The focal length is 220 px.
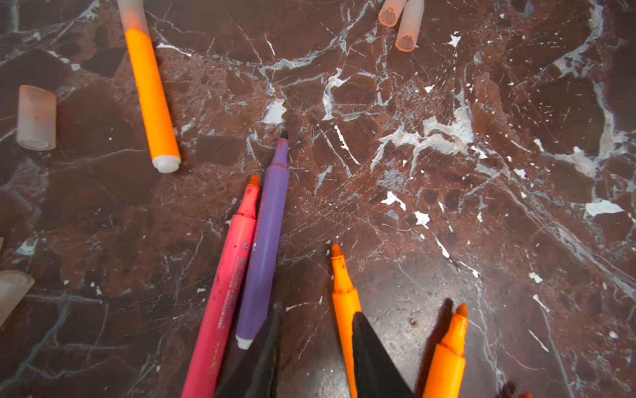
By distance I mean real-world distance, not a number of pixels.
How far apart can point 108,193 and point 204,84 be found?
0.310 ft

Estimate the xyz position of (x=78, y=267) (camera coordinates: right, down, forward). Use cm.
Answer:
(-14.6, 4.0, 13.6)

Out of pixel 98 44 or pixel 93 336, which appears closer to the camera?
pixel 93 336

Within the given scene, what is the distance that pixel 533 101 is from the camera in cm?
17.4

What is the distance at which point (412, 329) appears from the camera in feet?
0.452

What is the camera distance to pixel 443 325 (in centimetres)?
13.9

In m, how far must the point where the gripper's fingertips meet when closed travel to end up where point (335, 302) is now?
0.039

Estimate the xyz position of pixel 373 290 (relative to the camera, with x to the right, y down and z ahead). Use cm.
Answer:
(3.6, 5.5, 14.1)

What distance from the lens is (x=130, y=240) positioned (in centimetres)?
14.1

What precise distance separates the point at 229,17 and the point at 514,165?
241 mm

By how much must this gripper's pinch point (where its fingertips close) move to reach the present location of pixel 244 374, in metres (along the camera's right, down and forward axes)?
(-0.020, -0.004, -0.030)

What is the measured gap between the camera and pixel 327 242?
14.6cm

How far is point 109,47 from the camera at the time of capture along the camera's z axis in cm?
16.7

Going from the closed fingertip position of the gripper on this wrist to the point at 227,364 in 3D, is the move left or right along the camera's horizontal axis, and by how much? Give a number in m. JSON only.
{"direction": "left", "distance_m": 0.052}

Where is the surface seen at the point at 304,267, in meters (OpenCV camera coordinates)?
(-0.008, 0.041, 0.143)

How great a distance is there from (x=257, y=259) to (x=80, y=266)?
0.363ft

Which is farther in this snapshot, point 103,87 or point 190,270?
point 103,87

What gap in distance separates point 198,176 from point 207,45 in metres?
0.098

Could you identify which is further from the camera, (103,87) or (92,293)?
(103,87)

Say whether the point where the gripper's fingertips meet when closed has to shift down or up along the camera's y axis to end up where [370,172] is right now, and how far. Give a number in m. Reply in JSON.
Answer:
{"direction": "up", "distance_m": 0.067}

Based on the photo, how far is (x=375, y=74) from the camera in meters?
0.172

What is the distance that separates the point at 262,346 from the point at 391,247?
3.94 inches

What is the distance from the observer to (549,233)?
0.504ft

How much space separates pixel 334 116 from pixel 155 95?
122 millimetres

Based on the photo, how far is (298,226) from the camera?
147 millimetres
